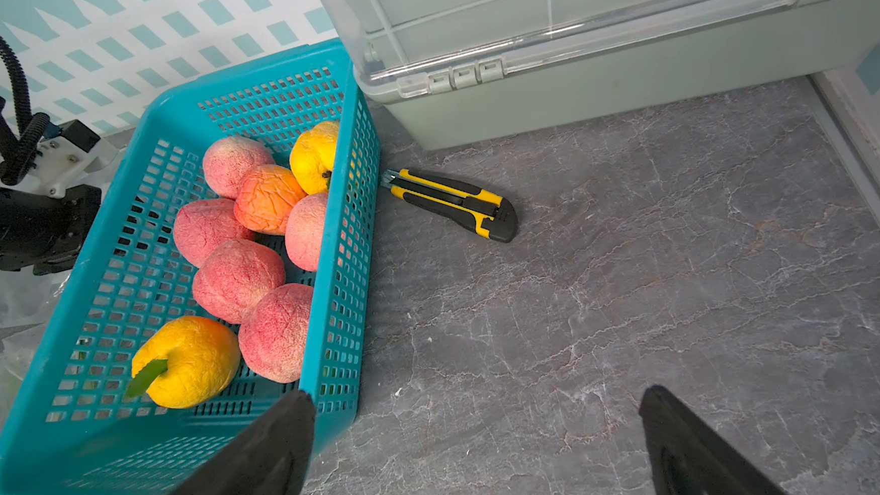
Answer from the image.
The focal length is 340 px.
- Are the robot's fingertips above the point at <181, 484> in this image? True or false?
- True
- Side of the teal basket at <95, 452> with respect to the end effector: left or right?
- Left
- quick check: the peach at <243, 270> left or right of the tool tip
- Left
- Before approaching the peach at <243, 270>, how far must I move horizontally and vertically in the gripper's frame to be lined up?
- Left 21.0cm and down 8.0cm
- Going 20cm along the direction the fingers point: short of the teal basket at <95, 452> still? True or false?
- False
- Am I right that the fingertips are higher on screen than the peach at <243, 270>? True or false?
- False
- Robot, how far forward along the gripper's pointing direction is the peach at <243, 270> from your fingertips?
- 19.0cm
